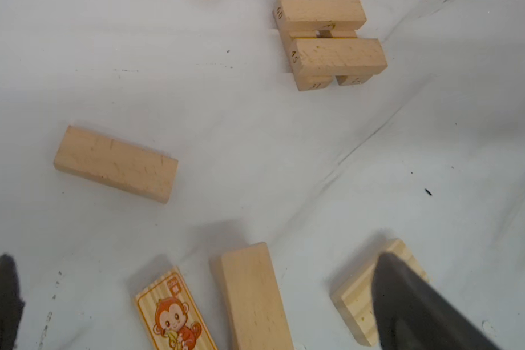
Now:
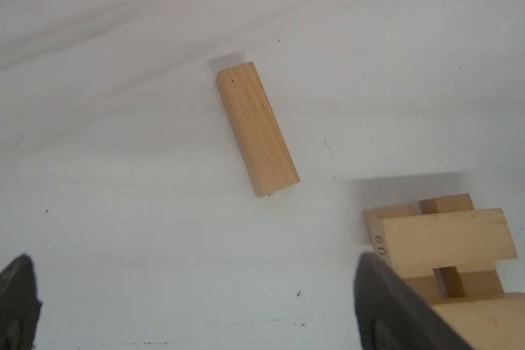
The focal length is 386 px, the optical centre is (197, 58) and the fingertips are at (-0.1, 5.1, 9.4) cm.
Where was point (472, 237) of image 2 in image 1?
[338, 8]
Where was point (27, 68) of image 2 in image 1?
out of view
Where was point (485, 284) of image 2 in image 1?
[346, 34]
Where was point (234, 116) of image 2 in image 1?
out of view
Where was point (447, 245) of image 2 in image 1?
[321, 10]
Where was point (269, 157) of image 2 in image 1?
out of view
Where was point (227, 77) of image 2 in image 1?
out of view
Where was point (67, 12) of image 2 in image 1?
out of view
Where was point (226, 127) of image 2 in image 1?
out of view
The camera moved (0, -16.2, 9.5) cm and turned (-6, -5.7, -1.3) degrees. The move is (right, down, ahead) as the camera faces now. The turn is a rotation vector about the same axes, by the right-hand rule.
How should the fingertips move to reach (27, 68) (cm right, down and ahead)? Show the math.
In image 1: out of view, so can't triangulate
Estimated depth ≈ 24.7 cm
Right of the camera = (x − centre x) × depth ÷ focal length = (27 − 197) × 24.7 ÷ 386 = -10.9 cm
Down from the camera = (y − centre y) × depth ÷ focal length = (68 − 58) × 24.7 ÷ 386 = 0.6 cm
From the fingertips = (right, down, depth) − fingertips = (-10.9, 0.6, 24.7) − (-0.1, 5.1, 9.4) = (-10.8, -4.5, 15.3) cm
Would the fingertips close on that exact spot? no
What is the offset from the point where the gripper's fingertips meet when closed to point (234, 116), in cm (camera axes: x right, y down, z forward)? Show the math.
In image 1: out of view, so can't triangulate
Estimated depth ≈ 23.7 cm
Right of the camera ≈ 2.3 cm
Down from the camera ≈ 3.3 cm
From the fingertips = (right, down, depth) − fingertips = (2.3, 3.3, 23.7) − (-0.1, 5.1, 9.4) = (2.4, -1.8, 14.3) cm
Would the fingertips close on that exact spot? no
